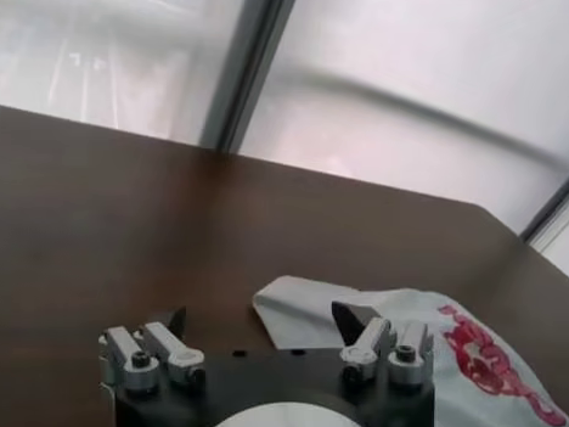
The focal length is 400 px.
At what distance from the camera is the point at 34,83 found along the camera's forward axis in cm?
66.3

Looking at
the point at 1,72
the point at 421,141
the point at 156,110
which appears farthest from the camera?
the point at 421,141

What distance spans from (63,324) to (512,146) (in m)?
1.21

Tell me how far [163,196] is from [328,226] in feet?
0.82

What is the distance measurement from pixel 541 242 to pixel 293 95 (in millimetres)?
1005

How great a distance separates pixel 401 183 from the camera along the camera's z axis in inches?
44.41

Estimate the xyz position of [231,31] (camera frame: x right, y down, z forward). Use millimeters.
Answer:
(-102, -346, 755)

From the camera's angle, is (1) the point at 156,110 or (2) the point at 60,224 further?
(1) the point at 156,110

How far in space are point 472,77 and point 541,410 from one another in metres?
0.82

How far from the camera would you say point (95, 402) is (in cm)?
26.9

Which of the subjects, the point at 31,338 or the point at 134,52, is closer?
the point at 31,338

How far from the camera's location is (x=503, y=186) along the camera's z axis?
4.080 ft

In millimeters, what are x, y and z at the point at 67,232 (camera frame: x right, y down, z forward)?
(-220, 20, 384)

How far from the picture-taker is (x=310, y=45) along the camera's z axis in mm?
837

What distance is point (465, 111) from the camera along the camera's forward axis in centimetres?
105.8

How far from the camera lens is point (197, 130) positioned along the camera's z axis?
83.9 centimetres

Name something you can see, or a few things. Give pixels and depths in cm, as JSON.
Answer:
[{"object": "shirt", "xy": [463, 377], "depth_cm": 41.1}]

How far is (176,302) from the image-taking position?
14.71 inches
